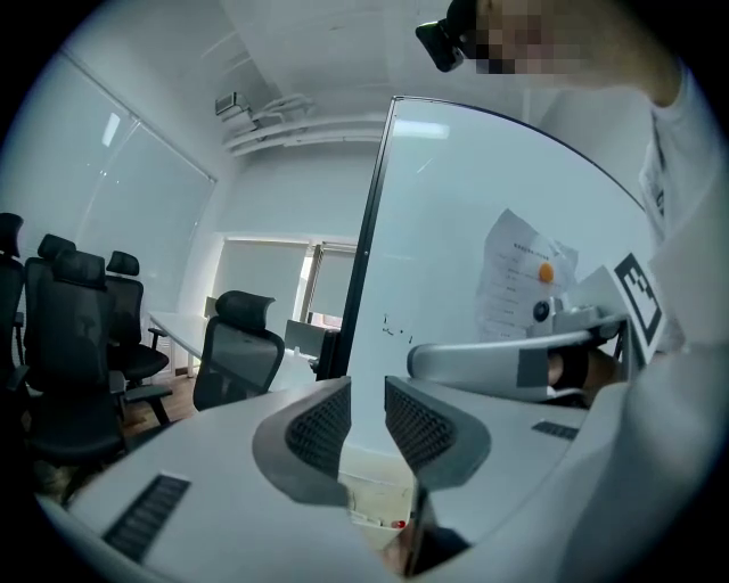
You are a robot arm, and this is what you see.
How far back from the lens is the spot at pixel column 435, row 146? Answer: 10 inches
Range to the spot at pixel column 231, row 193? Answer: 64 inches
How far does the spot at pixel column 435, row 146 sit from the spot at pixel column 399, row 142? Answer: 3 inches
